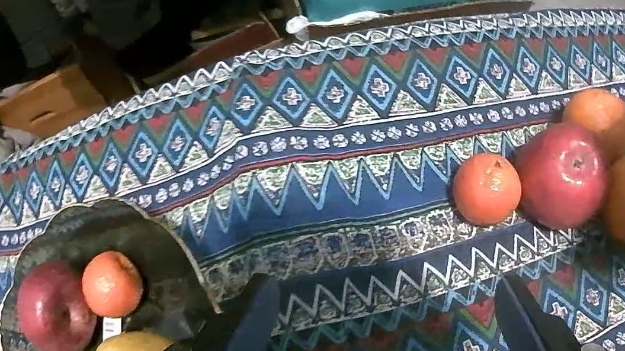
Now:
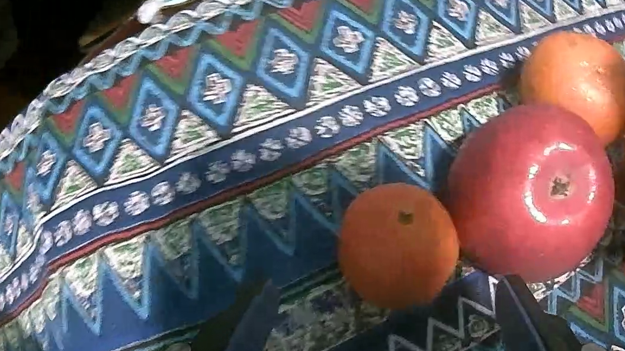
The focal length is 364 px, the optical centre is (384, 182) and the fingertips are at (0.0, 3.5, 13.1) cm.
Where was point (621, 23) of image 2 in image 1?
out of view
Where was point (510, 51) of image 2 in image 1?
[558, 99]
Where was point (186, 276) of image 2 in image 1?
[352, 190]
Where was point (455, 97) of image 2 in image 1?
[522, 122]
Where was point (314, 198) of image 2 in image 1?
[436, 162]
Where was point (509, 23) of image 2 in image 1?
[560, 81]
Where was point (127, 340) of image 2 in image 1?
[302, 221]
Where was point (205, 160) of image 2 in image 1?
[371, 127]
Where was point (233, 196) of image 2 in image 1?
[388, 151]
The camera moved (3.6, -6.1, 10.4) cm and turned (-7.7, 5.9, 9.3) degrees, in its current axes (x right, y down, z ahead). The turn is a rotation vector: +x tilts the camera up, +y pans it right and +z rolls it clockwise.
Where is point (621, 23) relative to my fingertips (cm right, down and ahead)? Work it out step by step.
In image 1: out of view, so can't triangulate
Estimated depth ≈ 22.7 cm
Right of the camera ≈ 19.0 cm
Down from the camera ≈ -12.8 cm
From the fingertips = (right, down, depth) - fingertips = (19.0, -12.8, 22.7) - (0.0, 3.5, 13.1) = (19.0, -16.3, 9.6) cm
If I closed now, would that point be between the fingertips? no
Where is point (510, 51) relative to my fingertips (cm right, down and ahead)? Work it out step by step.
In image 1: (558, 99)
Lens distortion: too large to triangulate
Estimated depth ≈ 20.2 cm
Right of the camera ≈ 7.7 cm
Down from the camera ≈ -8.0 cm
From the fingertips = (right, down, depth) - fingertips = (7.7, -8.0, 20.2) - (0.0, 3.5, 13.1) = (7.7, -11.5, 7.1) cm
If I closed now, would that point be between the fingertips? no
